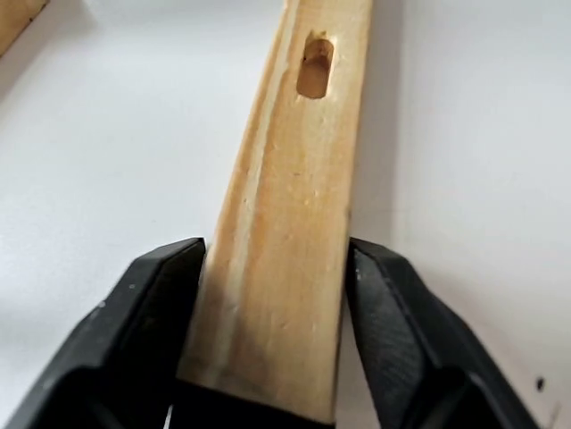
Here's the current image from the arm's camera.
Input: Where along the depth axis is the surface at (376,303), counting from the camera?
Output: 67 millimeters
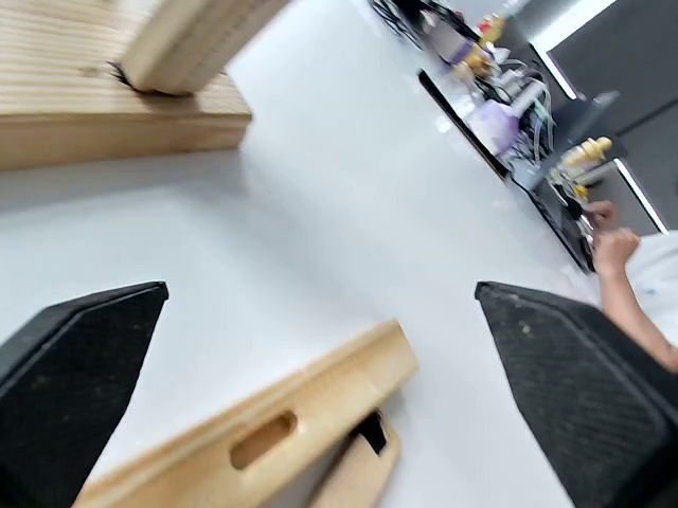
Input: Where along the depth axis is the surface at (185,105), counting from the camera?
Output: 162 millimeters
